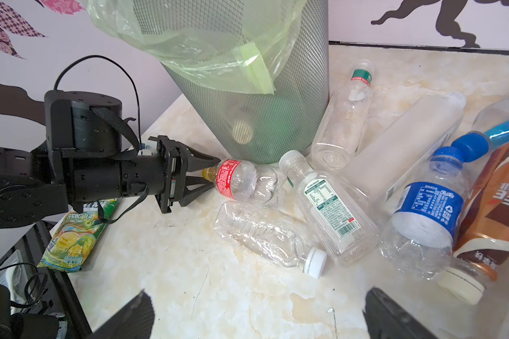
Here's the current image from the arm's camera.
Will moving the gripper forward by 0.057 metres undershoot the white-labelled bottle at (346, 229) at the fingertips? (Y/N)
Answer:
Y
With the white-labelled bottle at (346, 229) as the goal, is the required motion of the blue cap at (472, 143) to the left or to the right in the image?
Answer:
left
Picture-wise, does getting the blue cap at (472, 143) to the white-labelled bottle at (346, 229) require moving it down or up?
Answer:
down
